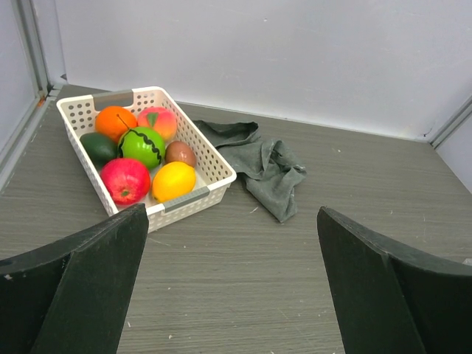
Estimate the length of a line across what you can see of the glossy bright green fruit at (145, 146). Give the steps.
Real size ~ 7.9 cm
Edges: (121, 137), (164, 154)
Size in pixels = sqrt((164 - 121)**2 + (154 - 137)**2) = 46 px
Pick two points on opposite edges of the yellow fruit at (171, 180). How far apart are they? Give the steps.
Real size ~ 7.8 cm
Edges: (152, 188), (194, 172)
Size in pixels = sqrt((194 - 152)**2 + (188 - 172)**2) = 45 px
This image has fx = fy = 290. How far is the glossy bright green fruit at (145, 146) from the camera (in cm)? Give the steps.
Distance = focal length * real size / size in pixels = 290 * 7.9 / 46 = 49.8 cm
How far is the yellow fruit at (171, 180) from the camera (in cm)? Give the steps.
Distance = focal length * real size / size in pixels = 290 * 7.8 / 45 = 50.3 cm
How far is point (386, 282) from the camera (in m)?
0.082
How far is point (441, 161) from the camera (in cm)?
89.6
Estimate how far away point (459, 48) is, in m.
0.750
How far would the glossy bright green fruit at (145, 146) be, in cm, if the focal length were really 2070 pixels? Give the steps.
Distance = focal length * real size / size in pixels = 2070 * 7.9 / 46 = 355.5 cm
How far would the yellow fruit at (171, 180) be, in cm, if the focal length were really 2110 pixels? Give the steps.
Distance = focal length * real size / size in pixels = 2110 * 7.8 / 45 = 365.7 cm
